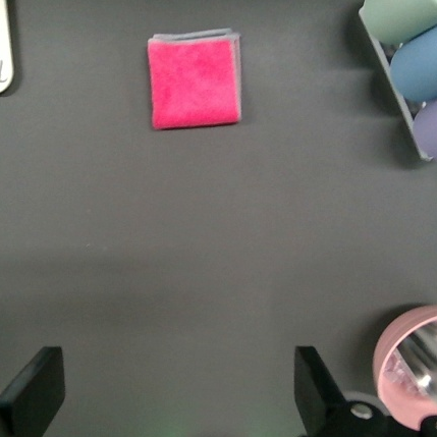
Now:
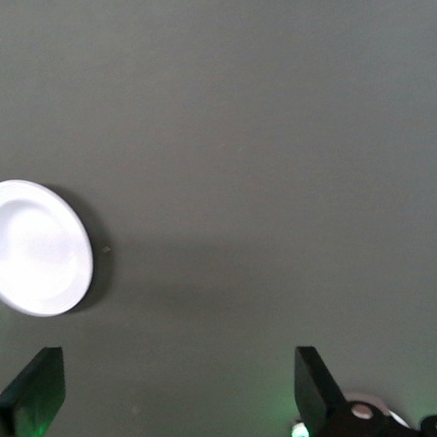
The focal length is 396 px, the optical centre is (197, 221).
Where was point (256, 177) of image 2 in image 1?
[120, 271]
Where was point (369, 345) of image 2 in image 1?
[217, 402]
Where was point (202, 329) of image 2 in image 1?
[79, 400]
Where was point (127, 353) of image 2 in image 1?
hidden
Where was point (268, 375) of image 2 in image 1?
[139, 435]
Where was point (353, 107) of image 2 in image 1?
[193, 218]
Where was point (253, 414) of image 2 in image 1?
out of view
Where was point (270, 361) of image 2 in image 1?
[140, 422]
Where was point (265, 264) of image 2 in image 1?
[131, 341]
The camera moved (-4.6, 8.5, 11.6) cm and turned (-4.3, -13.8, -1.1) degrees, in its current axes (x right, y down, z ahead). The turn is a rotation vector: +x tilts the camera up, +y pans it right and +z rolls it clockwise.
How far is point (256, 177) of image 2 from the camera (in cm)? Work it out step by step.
Same point in image 1: (120, 271)
Lens distortion: small
Without the rotation = (120, 271) rotated by (4.3, 13.8, 1.1) degrees = (216, 240)
Shift in y = 240 - 177 = 63 px
Pixels from centre = 240 - 221 = 19 px
Depth = (focal length × move down - pixels from centre × move ahead) / shift = (396 × 8.5 - 19 × 11.6) / 63 = (3366 - 220.4) / 63 = 3145.6 / 63 = 49.9 cm
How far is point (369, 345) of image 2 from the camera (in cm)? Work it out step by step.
Same point in image 1: (217, 402)
Lens distortion: small
Without the rotation = (217, 402) rotated by (4.3, 13.8, 1.1) degrees = (310, 375)
Shift in x = 310 - 369 = -59 px
Pixels from centre = 310 - 197 = 113 px
Depth = (focal length × move right - pixels from centre × move ahead) / shift = (396 × (-4.6) - 113 × 11.6) / (-59) = (-1821.6 - 1310.8) / (-59) = -3132.4 / (-59) = 53.1 cm
